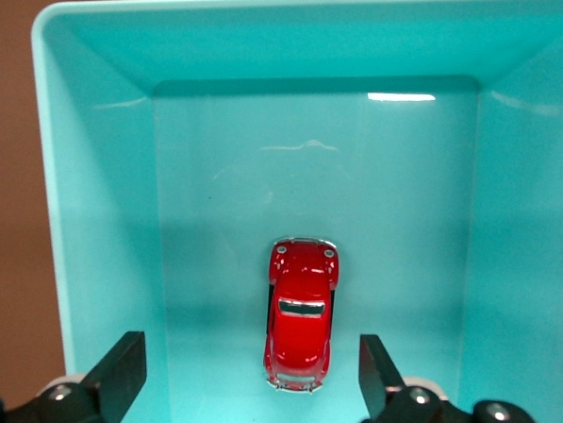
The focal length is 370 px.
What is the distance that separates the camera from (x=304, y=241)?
0.263 meters

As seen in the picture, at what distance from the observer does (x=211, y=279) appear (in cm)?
28.4

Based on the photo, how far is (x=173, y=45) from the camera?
7.86 inches

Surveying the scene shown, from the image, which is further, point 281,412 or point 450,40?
point 281,412

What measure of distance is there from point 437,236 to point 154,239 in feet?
0.685

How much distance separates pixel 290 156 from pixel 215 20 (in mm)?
112

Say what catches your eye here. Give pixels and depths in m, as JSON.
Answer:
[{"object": "box", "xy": [104, 228], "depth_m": 0.210}, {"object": "red car", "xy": [302, 313], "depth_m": 0.225}]

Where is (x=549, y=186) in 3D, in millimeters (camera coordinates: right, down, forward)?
(149, -14, 202)

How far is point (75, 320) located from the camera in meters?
0.185

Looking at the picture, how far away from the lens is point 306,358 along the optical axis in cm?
22.7

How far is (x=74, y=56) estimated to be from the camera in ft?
0.600

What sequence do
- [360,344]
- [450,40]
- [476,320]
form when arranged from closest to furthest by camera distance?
[360,344], [450,40], [476,320]

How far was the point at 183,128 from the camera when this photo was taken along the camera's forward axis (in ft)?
0.868

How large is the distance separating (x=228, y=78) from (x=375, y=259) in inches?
6.65

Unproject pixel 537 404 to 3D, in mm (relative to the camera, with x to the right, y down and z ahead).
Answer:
(148, 112, 212)

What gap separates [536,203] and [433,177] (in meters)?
0.066

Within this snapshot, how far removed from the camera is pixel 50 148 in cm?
16.7

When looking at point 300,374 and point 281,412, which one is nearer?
point 300,374
